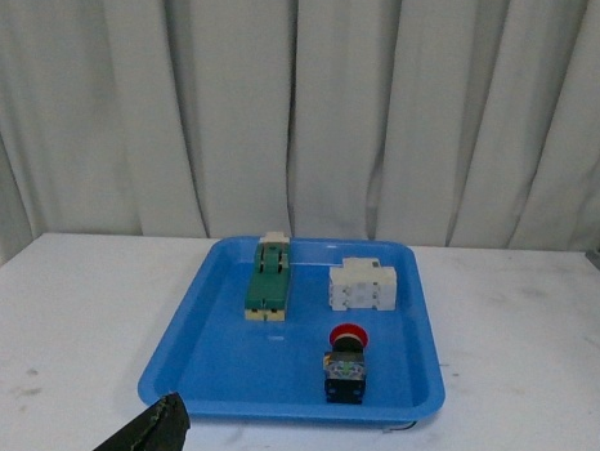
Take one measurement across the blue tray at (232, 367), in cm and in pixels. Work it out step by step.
Physical size ≈ 26.2 cm
Opposite edges: (170, 324), (431, 335)
Size in pixels = √((431 − 170)² + (335 − 324)²) = 261 px
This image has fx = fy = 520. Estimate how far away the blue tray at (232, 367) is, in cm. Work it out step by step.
Distance = focal length × physical size / size in pixels = 520 × 26.2 / 261 = 52.2 cm
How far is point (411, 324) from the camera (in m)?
0.548
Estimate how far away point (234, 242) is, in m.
0.682
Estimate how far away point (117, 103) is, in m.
0.636
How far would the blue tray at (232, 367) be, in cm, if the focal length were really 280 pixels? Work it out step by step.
Distance = focal length × physical size / size in pixels = 280 × 26.2 / 261 = 28.1 cm
